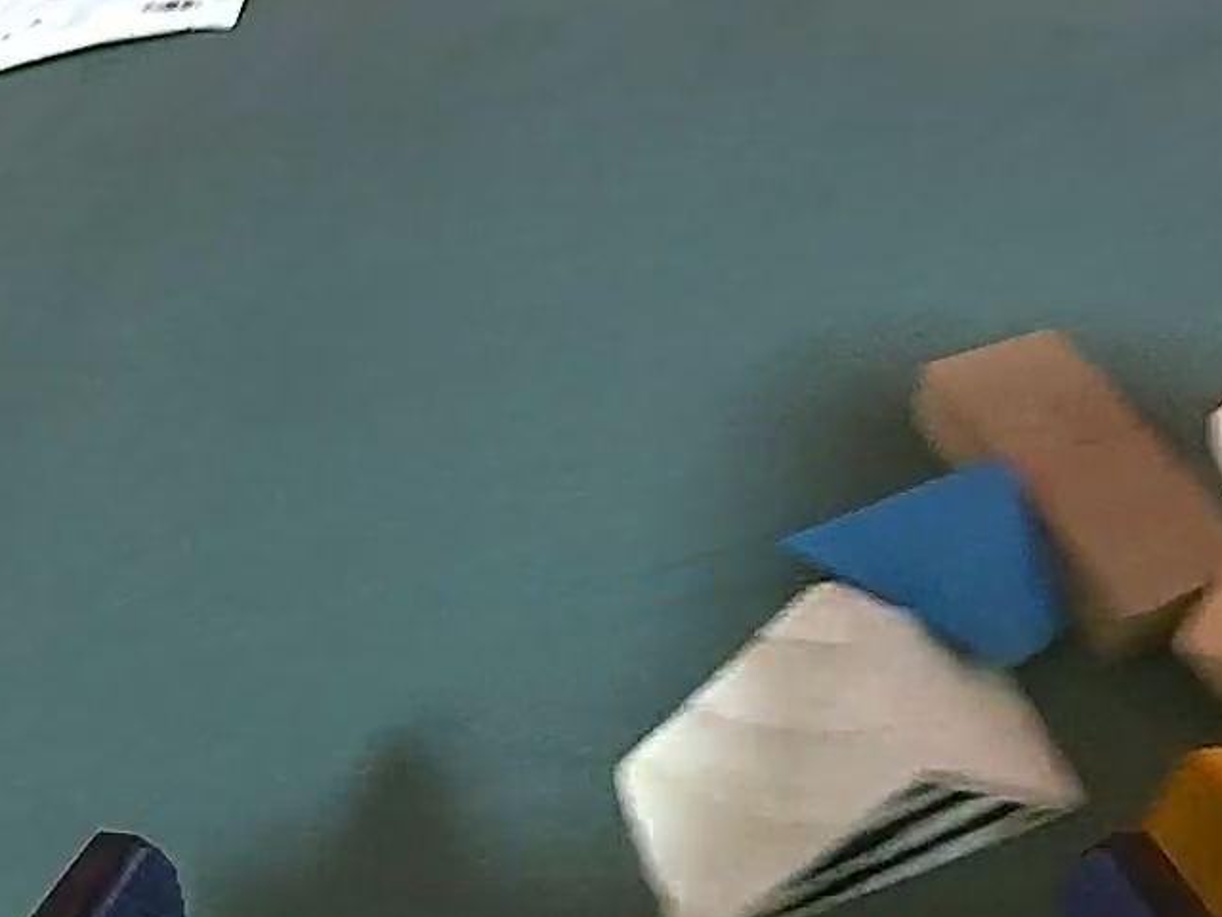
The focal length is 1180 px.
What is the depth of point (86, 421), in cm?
22.6
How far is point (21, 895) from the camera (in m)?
0.15
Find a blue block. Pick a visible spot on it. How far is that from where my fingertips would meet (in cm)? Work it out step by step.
Where the fingertips would meet: pixel (628, 816), depth ≈ 13.1 cm
Blue block: pixel (957, 553), depth ≈ 15.9 cm
Forward = object depth - fingertip depth = 15.9 - 13.1 = 2.8 cm
Right of the fingertips ≈ 4.6 cm
Down from the fingertips ≈ -2.9 cm
Distance = sqrt(forward^2 + right^2 + down^2) = sqrt(2.8^2 + 4.6^2 + (-2.9)^2) = 6.1 cm
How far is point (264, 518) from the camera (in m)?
0.20
